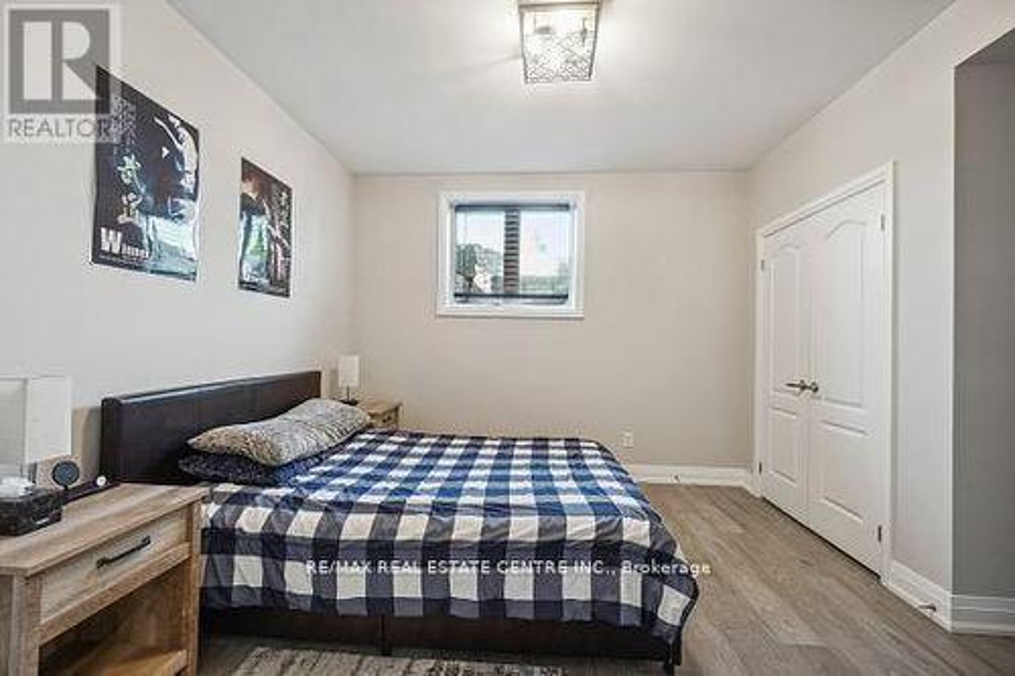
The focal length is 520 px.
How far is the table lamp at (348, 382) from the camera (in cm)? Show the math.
Edges: (349, 355), (349, 403)
Actual size ≈ 36.8 cm
Size in the image = 403 − 355 = 48 px
Depth = focal length × actual size ÷ size in the image = 520 × 36.8 ÷ 48 = 398.7 cm
